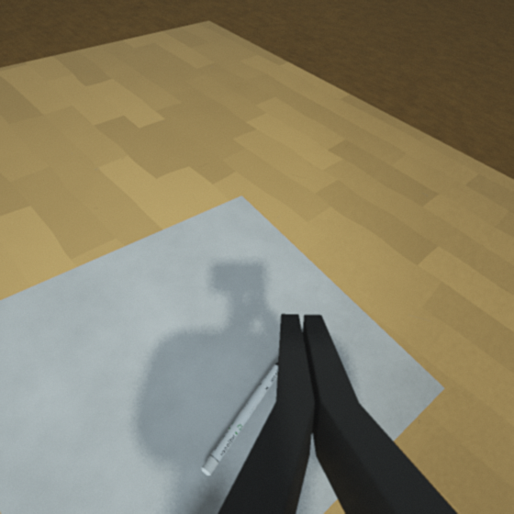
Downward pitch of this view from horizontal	49°
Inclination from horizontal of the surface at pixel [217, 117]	0°
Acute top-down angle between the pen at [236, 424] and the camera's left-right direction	56°
